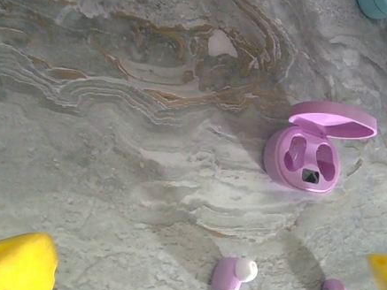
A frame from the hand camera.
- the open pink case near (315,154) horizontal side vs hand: right
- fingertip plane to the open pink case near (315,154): 0.127 metres
